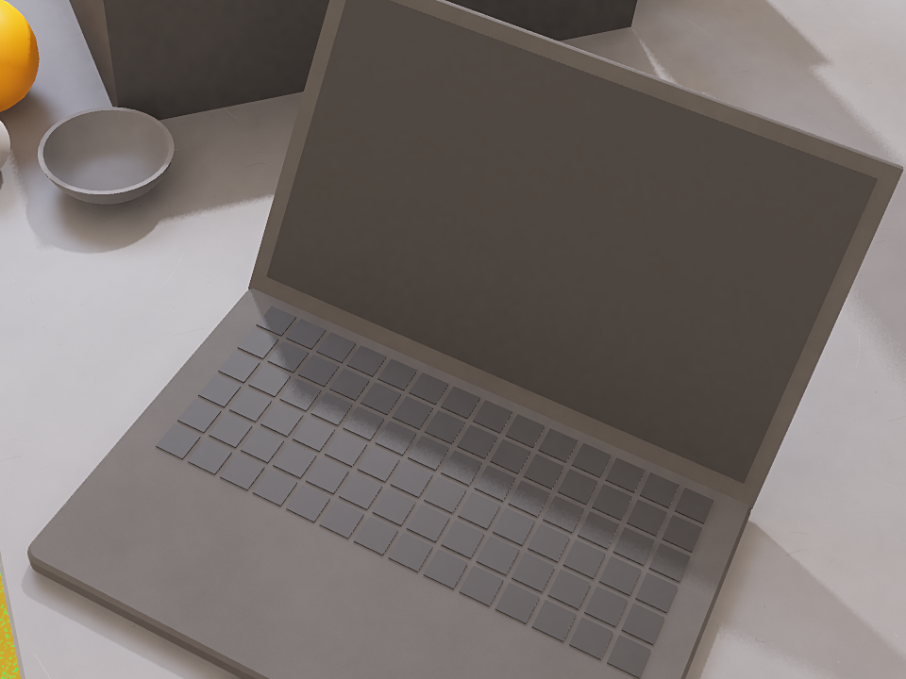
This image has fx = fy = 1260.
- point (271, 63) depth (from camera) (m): 0.820
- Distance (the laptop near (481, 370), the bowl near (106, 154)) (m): 0.288
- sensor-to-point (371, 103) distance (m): 0.665
